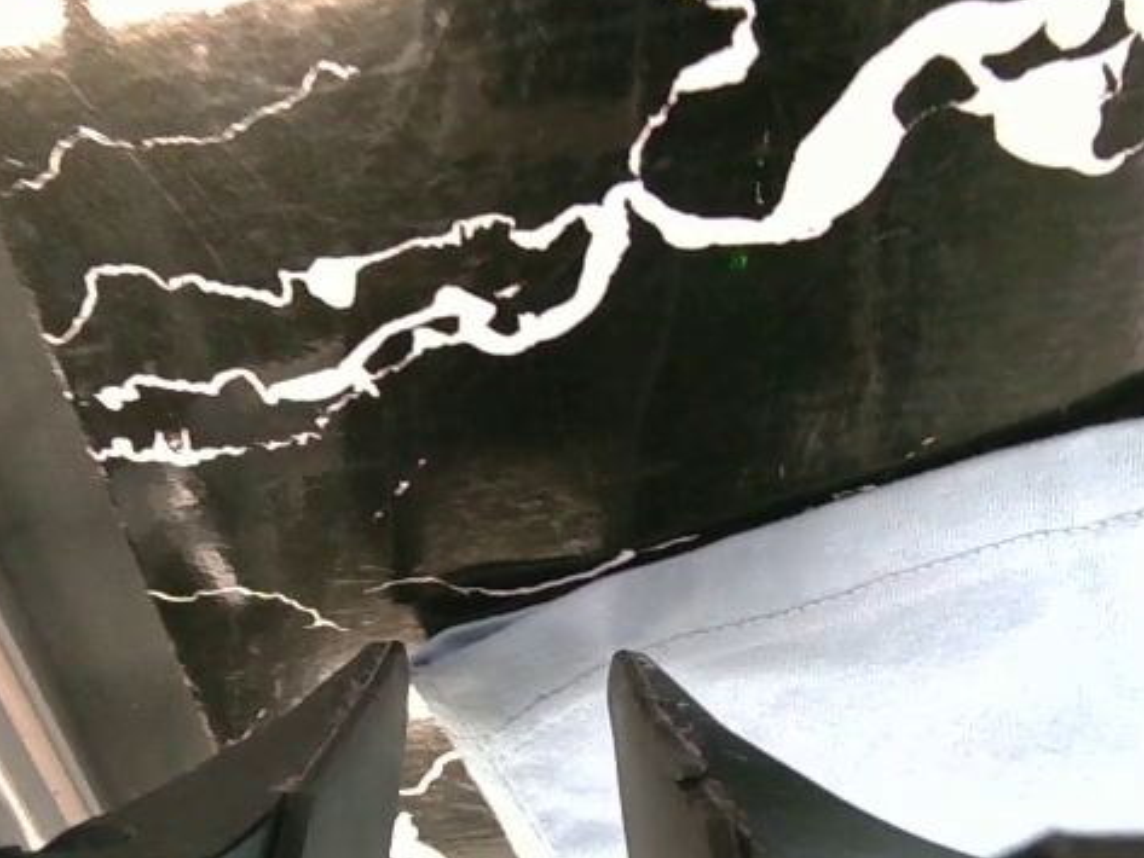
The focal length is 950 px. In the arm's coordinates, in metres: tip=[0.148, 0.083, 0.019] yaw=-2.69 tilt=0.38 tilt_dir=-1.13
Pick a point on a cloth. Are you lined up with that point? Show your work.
Cloth: pixel (1002, 646)
Spot straight below the gripper: (507, 649)
Error right in the picture: about 0.086 m
Error up in the picture: about -0.001 m
Picture right, in the arm's axes = (cos(yaw), sin(yaw)) = (cos(-2.69), sin(-2.69)) = (-0.900, -0.436)
Picture up, in the arm's axes = (-sin(yaw), cos(yaw)) = (0.436, -0.900)
Move = error right * picture right + error up * picture up = 0.086 * (-0.900, -0.436) + (-0.001) * (0.436, -0.900) = (-0.078, -0.037) m
Goal = tip + move = (0.148, 0.083) + (-0.078, -0.037) = (0.070, 0.046) m
Length of the move = sqrt((-0.078)^2 + (-0.037)^2) = 0.086 m
Lined up (within 0.02 m)? 0.086 >= 0.02, so no
